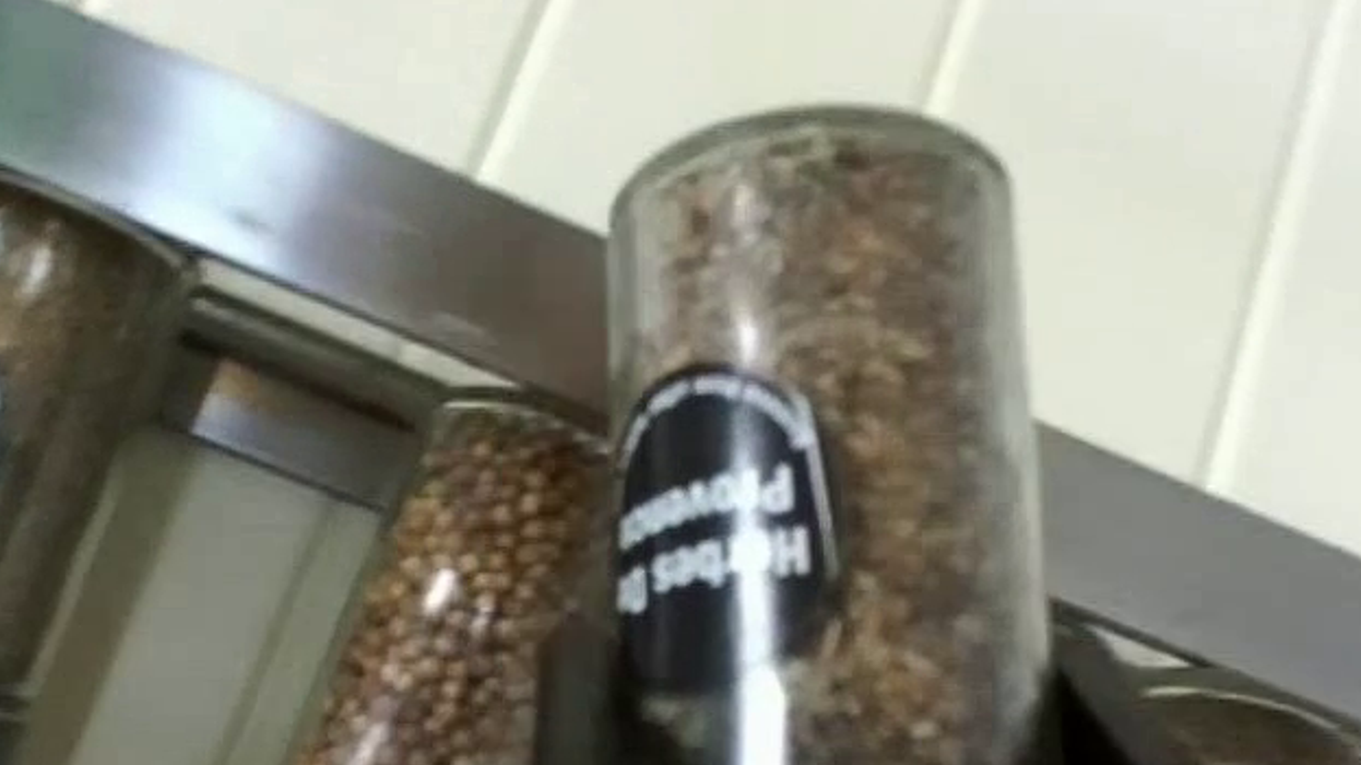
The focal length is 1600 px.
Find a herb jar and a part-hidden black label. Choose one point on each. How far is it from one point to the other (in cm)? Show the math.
Herb jar: pixel (826, 584), depth: about 14.2 cm
Part-hidden black label: pixel (722, 569), depth: about 14.4 cm
Offset in the image plane: about 0.9 cm
Depth offset = 14.4 - 14.2 = 0.2 cm
Distance = sqrt(offset in the image plane^2 + depth offset^2) = sqrt(0.9^2 + 0.2^2) = 0.9 cm
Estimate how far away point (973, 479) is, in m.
0.148
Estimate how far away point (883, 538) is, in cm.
14.4
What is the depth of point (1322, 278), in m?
0.351
